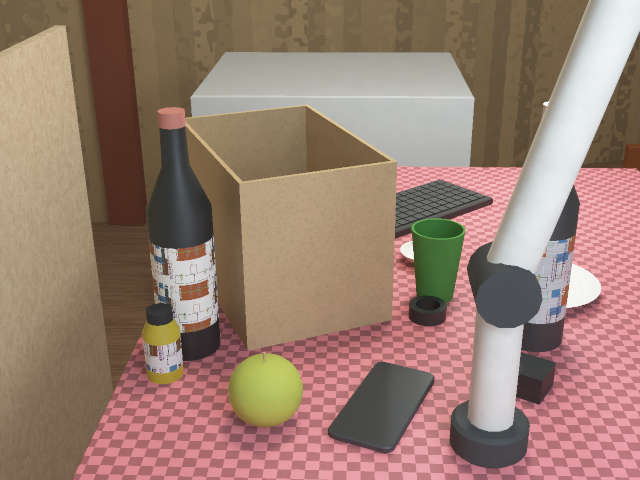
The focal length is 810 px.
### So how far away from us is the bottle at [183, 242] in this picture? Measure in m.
around 0.93m

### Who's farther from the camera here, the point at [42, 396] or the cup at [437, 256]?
the point at [42, 396]

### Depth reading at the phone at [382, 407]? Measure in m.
around 0.89m

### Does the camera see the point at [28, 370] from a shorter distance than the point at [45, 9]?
yes

